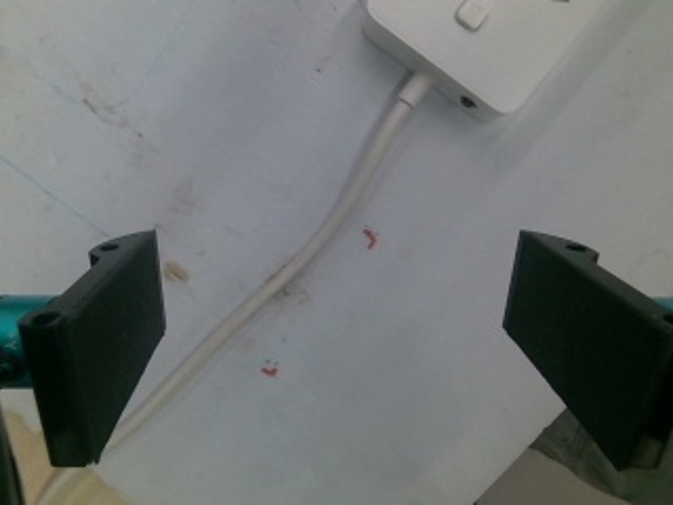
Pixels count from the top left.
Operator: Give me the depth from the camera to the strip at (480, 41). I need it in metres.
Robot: about 0.21 metres
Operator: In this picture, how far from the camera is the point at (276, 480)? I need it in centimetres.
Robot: about 27 centimetres
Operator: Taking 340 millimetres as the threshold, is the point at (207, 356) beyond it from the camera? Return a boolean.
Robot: false
